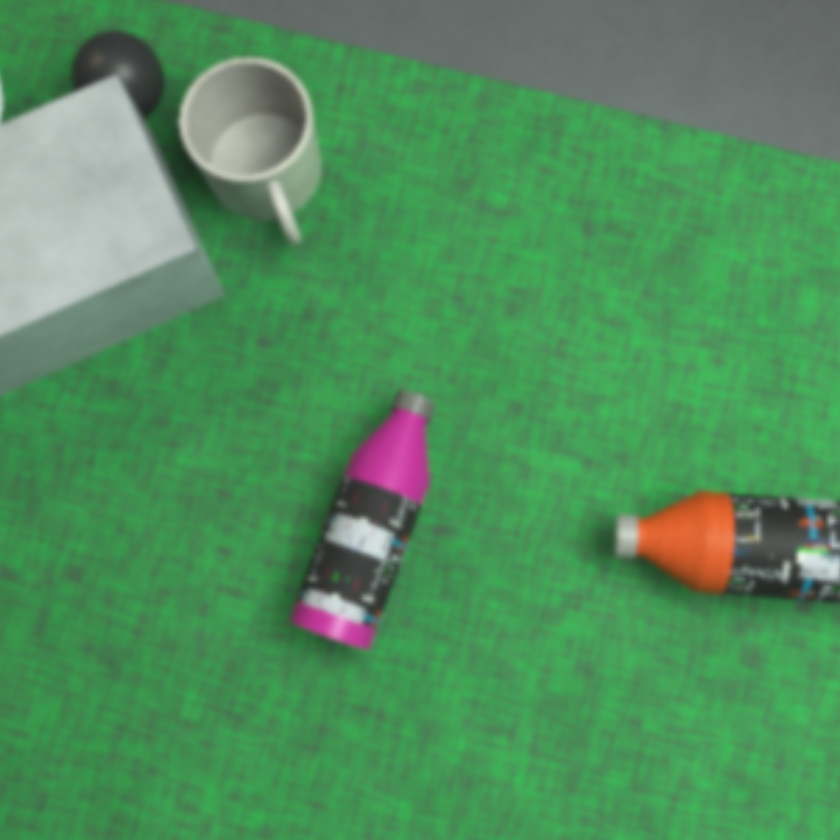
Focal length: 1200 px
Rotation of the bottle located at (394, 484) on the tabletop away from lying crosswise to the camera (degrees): 70
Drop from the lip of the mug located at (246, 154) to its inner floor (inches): 3
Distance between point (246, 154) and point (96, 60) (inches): 5
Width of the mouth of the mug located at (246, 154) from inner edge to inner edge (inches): 3
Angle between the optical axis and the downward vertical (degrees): 12
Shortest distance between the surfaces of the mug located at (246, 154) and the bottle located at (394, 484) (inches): 5
